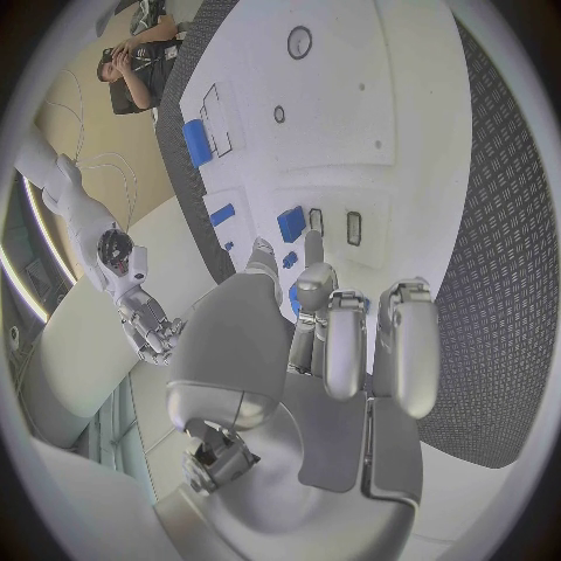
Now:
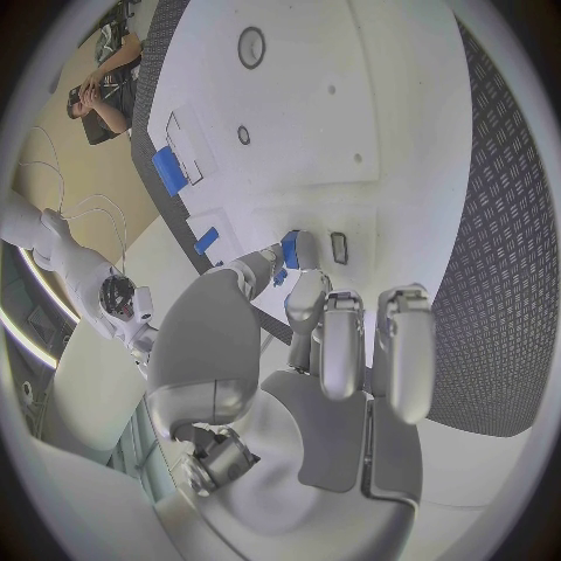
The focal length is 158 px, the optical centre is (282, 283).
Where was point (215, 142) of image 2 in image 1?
[249, 119]
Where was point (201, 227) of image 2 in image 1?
[218, 202]
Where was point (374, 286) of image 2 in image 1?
[382, 272]
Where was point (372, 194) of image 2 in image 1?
[387, 179]
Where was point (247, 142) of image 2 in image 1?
[281, 120]
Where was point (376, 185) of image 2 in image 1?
[392, 171]
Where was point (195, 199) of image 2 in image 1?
[218, 174]
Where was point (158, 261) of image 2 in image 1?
[164, 241]
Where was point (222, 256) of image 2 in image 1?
[233, 234]
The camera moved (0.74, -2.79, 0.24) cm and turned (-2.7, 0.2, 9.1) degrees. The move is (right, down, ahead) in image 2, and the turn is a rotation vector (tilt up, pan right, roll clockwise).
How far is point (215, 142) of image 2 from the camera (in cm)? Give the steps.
In image 1: (249, 119)
Lens distortion: too large to triangulate
Estimated depth ≈ 12.1 cm
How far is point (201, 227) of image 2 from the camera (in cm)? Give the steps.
In image 1: (218, 202)
Lens distortion: too large to triangulate
Estimated depth ≈ 24.7 cm
